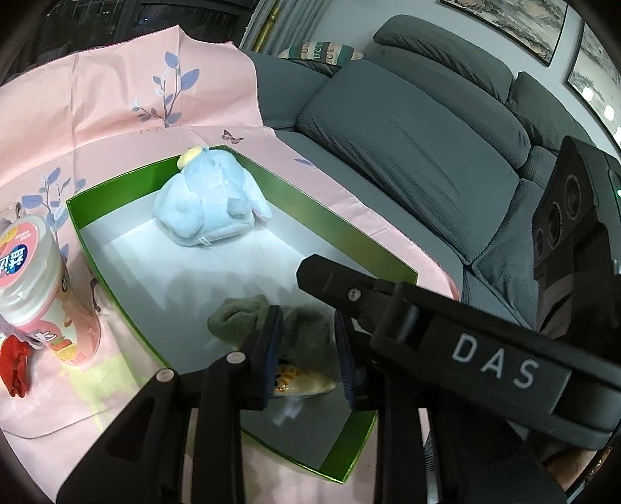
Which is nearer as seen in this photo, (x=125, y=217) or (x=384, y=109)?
(x=125, y=217)

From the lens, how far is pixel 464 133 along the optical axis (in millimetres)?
515

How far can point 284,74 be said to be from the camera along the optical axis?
0.581 m

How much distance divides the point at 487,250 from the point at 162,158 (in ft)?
2.564

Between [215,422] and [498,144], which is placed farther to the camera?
[498,144]

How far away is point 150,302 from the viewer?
6.50 inches

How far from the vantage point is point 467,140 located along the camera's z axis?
0.512m

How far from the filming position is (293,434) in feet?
0.457

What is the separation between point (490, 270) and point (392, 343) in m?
0.687

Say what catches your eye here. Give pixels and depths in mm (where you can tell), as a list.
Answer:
- light-blue plush toy [212,206]: 181 mm
- pink-lidded jar [31,268]
- olive-green cloth [307,333]
- pink floral sheet [117,109]
- green-walled box [342,229]: 229 mm

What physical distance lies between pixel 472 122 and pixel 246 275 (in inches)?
29.82

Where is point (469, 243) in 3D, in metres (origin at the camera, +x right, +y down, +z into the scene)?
(0.420, -0.031, 0.530)

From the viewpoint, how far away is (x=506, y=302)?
517 mm

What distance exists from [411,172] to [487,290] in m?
0.403

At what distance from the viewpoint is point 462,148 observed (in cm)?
51.1

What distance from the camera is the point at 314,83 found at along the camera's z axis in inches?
25.98

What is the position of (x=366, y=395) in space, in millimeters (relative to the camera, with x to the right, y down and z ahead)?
(18, 46, 66)

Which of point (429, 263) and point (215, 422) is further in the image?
point (429, 263)
